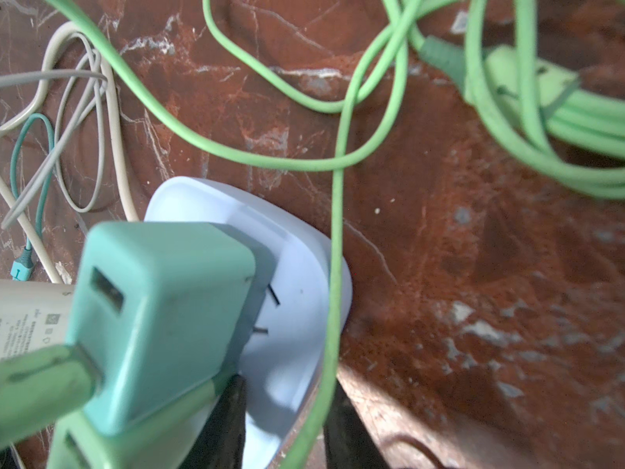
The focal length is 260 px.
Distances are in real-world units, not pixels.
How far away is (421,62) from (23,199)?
0.291 metres

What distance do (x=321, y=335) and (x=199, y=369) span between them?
37mm

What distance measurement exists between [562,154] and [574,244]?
2.4 centimetres

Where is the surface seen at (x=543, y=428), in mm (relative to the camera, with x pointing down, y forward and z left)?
(55, 90, -70)

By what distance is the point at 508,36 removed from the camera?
0.089 m

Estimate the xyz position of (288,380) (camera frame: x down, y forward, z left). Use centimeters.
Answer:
(4.5, 8.6, 0.9)

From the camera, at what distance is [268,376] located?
88 mm

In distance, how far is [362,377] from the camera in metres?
0.110

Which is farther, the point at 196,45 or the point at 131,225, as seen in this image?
the point at 196,45

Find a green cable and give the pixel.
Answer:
(335, 251)

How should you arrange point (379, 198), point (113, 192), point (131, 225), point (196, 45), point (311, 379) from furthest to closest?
point (113, 192), point (196, 45), point (379, 198), point (311, 379), point (131, 225)

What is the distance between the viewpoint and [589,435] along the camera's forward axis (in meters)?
0.086

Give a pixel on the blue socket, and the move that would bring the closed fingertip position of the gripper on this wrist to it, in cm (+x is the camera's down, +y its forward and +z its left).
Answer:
[293,264], offset (-4.2, -0.9, -0.6)

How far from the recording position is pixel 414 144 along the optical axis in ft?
0.328

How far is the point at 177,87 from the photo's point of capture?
14.3 cm

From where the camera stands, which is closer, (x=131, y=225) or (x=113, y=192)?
(x=131, y=225)

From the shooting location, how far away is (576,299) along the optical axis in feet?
0.282

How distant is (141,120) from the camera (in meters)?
0.157
